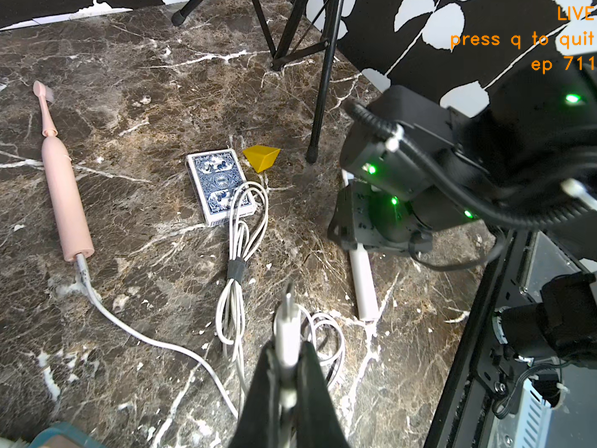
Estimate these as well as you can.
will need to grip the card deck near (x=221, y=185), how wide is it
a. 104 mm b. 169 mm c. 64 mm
c. 64 mm
